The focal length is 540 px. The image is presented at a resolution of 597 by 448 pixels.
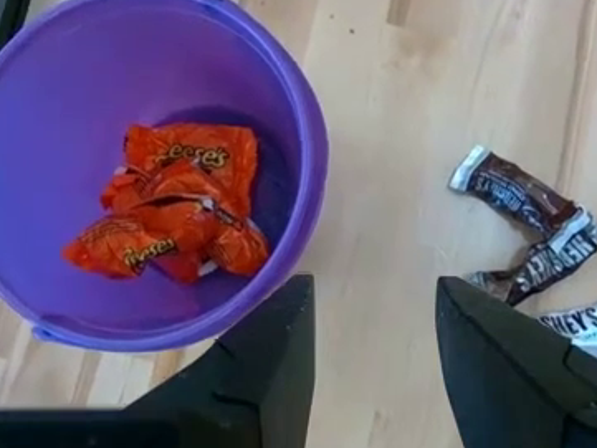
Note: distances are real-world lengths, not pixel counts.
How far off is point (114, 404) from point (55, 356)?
47mm

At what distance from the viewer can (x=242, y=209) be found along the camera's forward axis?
303 millimetres

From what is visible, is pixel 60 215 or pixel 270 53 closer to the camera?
pixel 270 53

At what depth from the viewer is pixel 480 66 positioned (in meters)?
0.315

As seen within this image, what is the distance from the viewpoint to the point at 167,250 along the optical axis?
0.914 feet

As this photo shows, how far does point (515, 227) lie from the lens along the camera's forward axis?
306mm

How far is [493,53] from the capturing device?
0.314 m

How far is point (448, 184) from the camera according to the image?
311 mm

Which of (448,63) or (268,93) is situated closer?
(268,93)

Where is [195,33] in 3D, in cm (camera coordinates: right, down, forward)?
(-4.6, -8.7, 24.4)

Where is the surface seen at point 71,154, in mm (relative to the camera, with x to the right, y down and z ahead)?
(-116, -36, 281)

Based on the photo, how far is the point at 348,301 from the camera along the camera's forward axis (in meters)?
0.314

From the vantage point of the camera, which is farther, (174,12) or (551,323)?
(551,323)

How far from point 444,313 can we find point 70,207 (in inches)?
9.31

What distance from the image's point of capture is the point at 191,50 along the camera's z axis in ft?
0.860

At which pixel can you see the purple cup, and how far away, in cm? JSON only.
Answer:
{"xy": [43, 151], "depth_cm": 26.0}

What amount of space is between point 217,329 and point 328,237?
0.125m

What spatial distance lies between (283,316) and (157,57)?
21.8 cm
